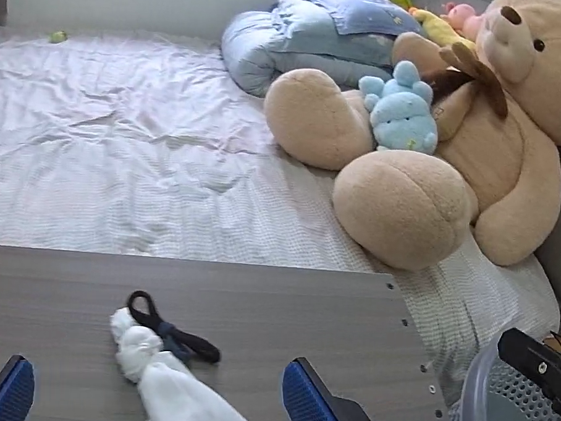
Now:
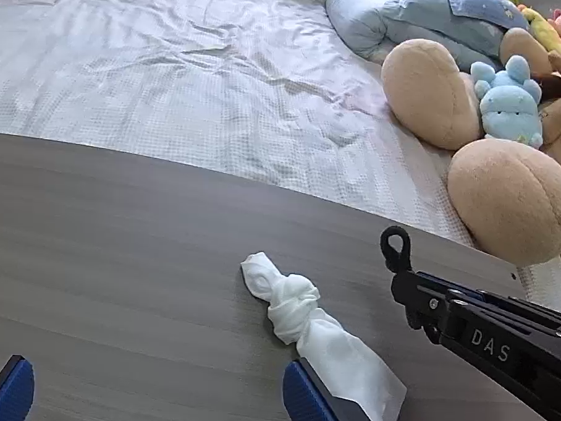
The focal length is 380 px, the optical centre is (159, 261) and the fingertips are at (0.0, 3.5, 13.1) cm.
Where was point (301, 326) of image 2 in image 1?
[138, 369]
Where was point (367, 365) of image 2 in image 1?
[194, 402]
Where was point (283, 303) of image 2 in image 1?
[123, 350]
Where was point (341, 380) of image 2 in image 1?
[165, 416]
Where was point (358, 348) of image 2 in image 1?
[186, 387]
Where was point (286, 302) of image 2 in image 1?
[126, 349]
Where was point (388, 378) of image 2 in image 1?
[222, 412]
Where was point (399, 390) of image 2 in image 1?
out of view
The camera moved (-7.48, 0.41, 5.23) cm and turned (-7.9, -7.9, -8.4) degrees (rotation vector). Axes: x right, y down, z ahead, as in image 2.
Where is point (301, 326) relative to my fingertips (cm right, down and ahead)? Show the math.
In image 1: (138, 369)
Lens distortion: too large to triangulate
Depth by eye ≈ 18.8 cm
Right of the camera ≈ 7.5 cm
Down from the camera ≈ 3.4 cm
From the fingertips = (right, down, depth) - fingertips = (7.5, 3.4, 18.8) - (0.0, 3.5, 13.1) = (7.5, -0.1, 5.7) cm
Between the fingers? no
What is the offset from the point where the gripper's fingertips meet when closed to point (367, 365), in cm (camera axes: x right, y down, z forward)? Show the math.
In image 1: (194, 402)
Lens distortion: too large to triangulate
Depth by eye ≈ 17.1 cm
Right of the camera ≈ 10.9 cm
Down from the camera ≈ 5.4 cm
From the fingertips = (right, down, depth) - fingertips = (10.9, 5.4, 17.1) - (0.0, 3.5, 13.1) = (10.9, 1.9, 4.0) cm
Between the fingers? no
